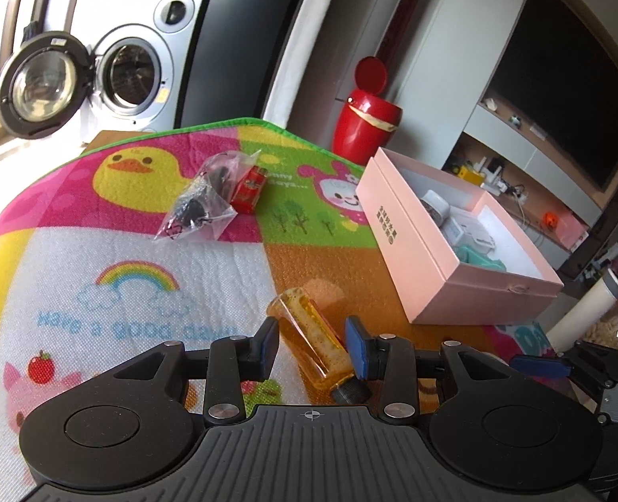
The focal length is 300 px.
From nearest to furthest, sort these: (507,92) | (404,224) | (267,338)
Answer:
(267,338) < (404,224) < (507,92)

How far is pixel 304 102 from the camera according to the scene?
1286 mm

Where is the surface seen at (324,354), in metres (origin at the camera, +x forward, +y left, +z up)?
(0.136, -0.007, -0.049)

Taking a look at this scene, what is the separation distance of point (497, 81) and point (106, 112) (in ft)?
7.010

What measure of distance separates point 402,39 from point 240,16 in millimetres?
1031

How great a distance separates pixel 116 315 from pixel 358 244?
217 millimetres

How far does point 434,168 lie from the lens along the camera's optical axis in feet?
1.163

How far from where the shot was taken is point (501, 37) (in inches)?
42.11

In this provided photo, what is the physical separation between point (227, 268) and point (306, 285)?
0.194ft

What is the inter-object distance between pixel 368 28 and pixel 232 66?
0.646 metres

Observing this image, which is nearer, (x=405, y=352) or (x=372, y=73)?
(x=405, y=352)

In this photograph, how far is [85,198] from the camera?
0.650ft

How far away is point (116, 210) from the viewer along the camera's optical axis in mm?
203

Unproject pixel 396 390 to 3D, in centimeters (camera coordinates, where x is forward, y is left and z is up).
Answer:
(7.1, -2.3, -3.7)

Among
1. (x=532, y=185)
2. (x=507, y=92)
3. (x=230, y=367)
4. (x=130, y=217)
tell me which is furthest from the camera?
(x=532, y=185)

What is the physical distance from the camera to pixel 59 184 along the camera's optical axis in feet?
0.659

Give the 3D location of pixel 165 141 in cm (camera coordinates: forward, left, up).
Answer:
(31.1, 17.2, 13.1)

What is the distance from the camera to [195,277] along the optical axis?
19.2 cm

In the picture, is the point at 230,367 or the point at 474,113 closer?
the point at 230,367

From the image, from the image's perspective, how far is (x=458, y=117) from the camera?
1435 millimetres

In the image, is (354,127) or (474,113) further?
(474,113)

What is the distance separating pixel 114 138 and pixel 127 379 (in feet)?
1.201

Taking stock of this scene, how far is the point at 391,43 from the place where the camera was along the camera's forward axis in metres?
1.381
